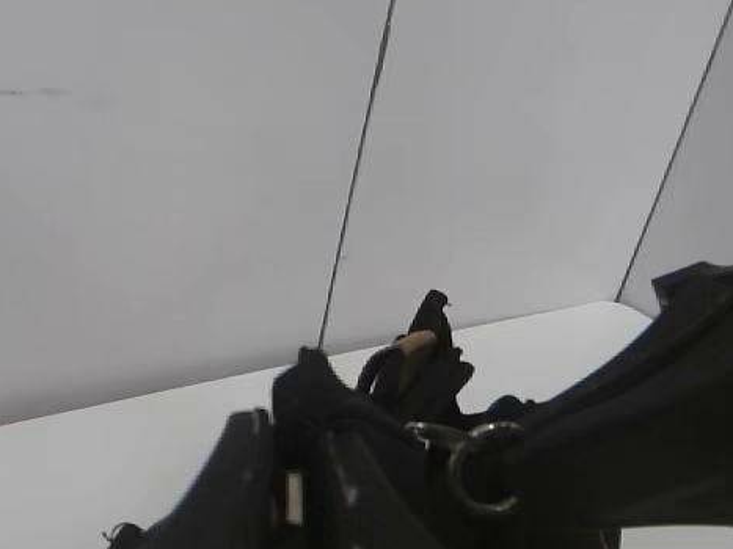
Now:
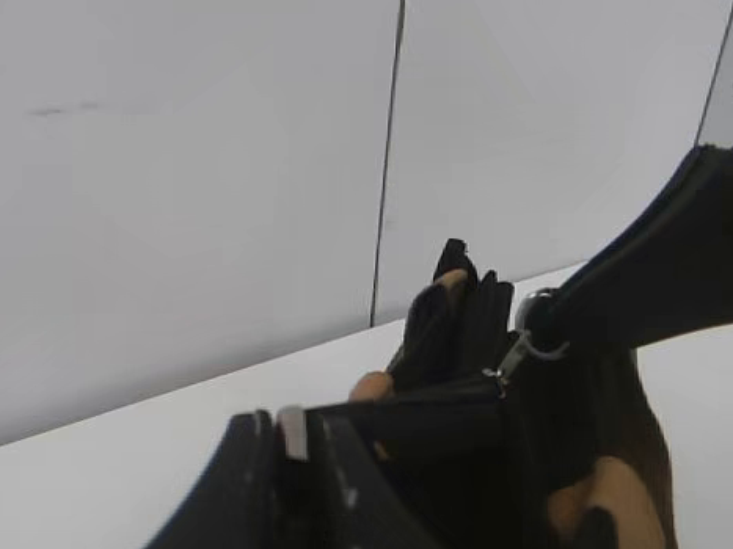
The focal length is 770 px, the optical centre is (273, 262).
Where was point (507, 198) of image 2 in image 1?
[462, 246]
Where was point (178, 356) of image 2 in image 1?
[110, 369]
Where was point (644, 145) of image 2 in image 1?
[598, 210]
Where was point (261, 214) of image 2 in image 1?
[216, 230]
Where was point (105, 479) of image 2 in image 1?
[16, 493]
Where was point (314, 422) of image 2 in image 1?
on the gripper
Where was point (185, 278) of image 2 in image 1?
[129, 288]
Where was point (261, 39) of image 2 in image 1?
[239, 52]
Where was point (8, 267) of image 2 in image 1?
out of view
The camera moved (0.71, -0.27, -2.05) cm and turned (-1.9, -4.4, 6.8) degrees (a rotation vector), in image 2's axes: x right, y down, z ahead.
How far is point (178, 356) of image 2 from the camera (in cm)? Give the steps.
Match in image 1: (110, 369)
Lens distortion: small
Without the rotation = (110, 369) rotated by (1.9, 4.4, -6.8) degrees = (183, 357)
Parallax in x = 183 - 178 = 5 px, too small to triangulate
Depth by eye ~ 59.3 cm
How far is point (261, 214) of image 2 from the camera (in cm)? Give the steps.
Match in image 1: (216, 230)
Lens distortion: small
Without the rotation = (216, 230) rotated by (1.9, 4.4, -6.8) degrees = (270, 208)
Parallax in x = 270 - 261 = 9 px, too small to triangulate
Depth by eye ~ 56.8 cm
